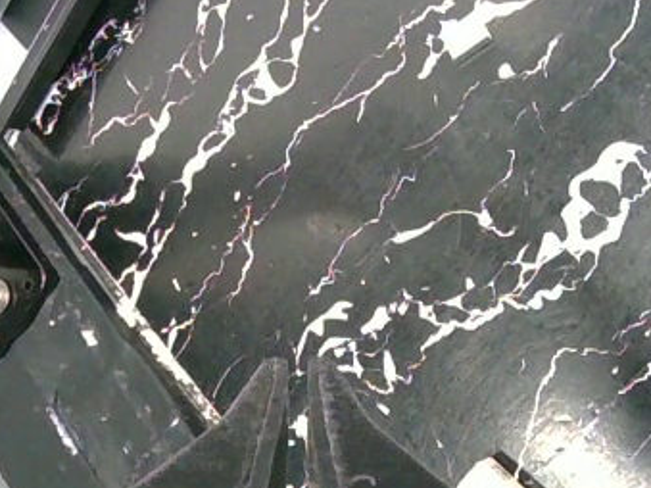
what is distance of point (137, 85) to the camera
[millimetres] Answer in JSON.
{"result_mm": 397}
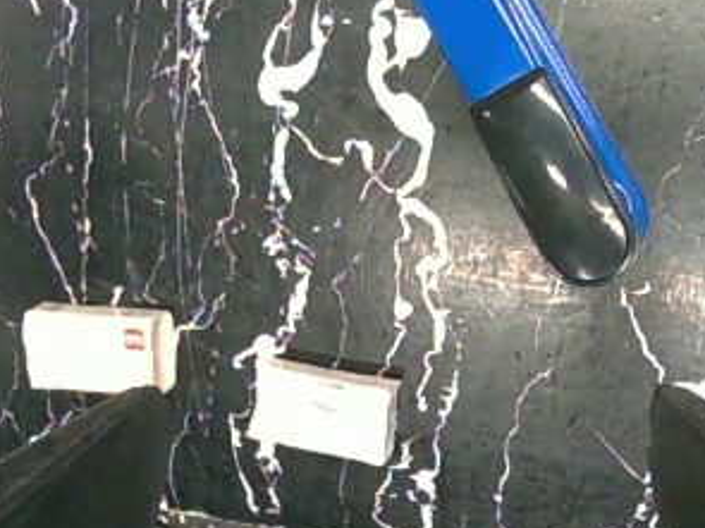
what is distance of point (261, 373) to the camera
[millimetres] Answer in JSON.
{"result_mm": 353}
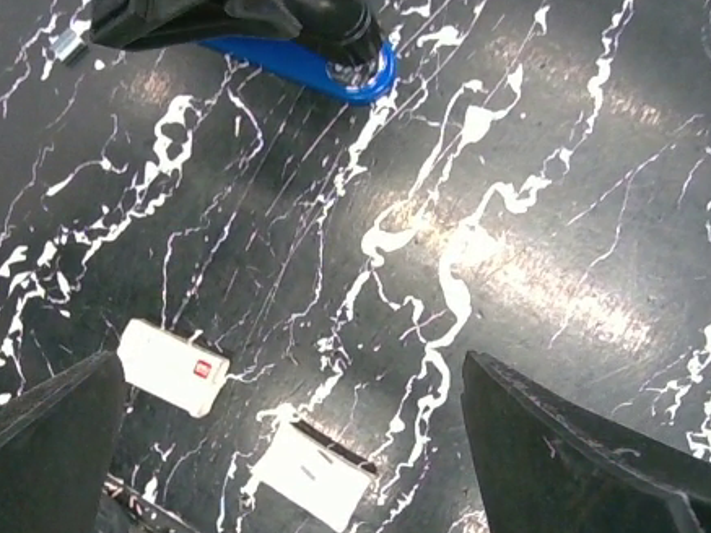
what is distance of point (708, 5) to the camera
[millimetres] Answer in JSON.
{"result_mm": 324}
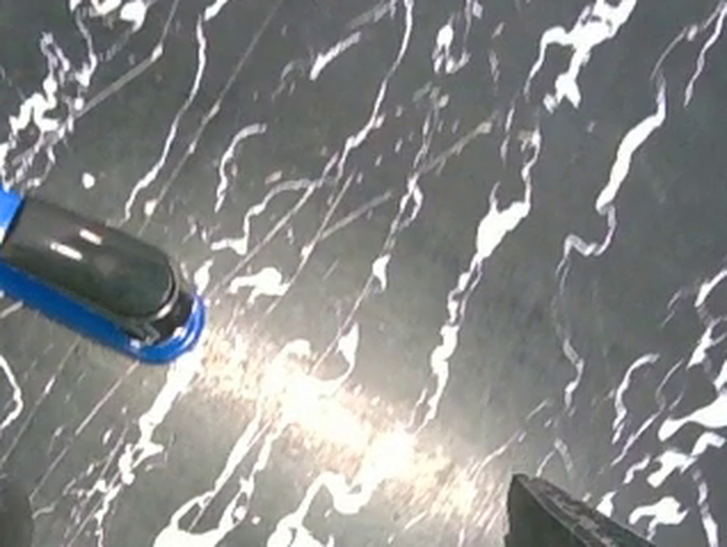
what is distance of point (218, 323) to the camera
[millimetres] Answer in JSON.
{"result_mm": 358}
